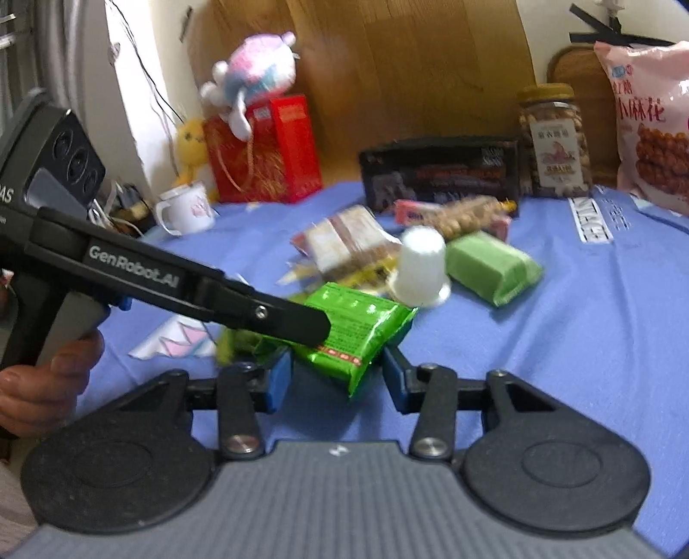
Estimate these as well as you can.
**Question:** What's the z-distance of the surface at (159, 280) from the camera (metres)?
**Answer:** 0.103 metres

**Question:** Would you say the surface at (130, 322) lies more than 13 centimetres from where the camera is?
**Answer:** yes

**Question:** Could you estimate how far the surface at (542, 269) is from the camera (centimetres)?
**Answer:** 20.3 centimetres

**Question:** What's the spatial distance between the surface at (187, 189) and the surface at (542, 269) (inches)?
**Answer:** 21.8 inches

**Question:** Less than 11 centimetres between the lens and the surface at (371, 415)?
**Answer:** no

